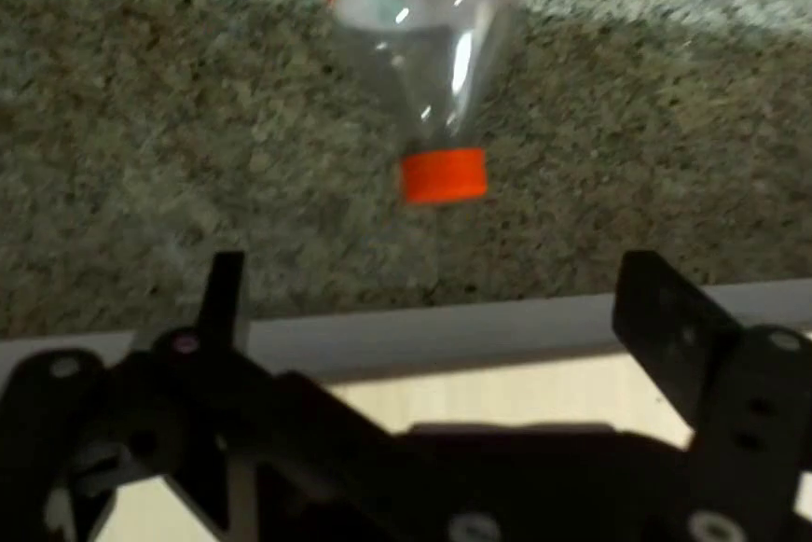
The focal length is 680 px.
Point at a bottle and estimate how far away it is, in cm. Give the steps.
Position in the image: (429, 11)
Opposite edges: (339, 36), (508, 36)
Apparent size = 508 - 339 = 169 px
Real size ≈ 6.1 cm
Depth = focal length * real size / apparent size = 680 * 6.1 / 169 = 24.5 cm
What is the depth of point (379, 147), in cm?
58.3
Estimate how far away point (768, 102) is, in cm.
73.5
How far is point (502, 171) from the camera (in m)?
0.621
